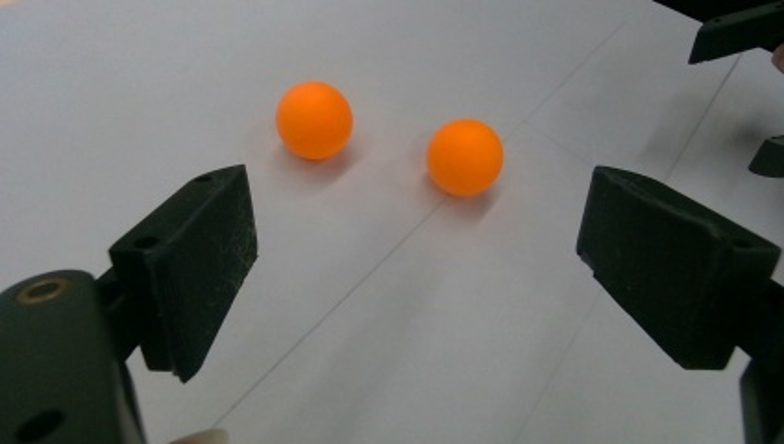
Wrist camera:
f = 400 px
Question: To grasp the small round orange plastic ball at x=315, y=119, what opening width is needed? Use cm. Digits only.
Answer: 3.8

